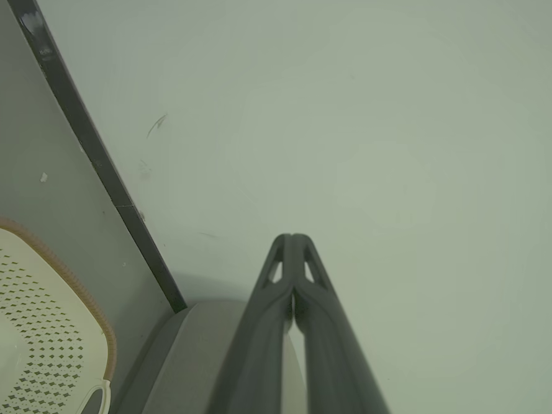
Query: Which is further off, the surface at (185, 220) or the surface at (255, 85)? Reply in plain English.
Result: In terms of distance to the camera, between the surface at (185, 220) and the surface at (255, 85) the larger belongs to the surface at (185, 220).
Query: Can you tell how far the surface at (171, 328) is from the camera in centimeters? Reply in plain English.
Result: From the viewpoint of this photo, the surface at (171, 328) is 66.8 centimeters away.
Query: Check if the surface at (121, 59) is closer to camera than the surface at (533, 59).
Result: No
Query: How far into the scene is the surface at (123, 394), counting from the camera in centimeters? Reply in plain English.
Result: The depth of the surface at (123, 394) is 58.9 centimeters.
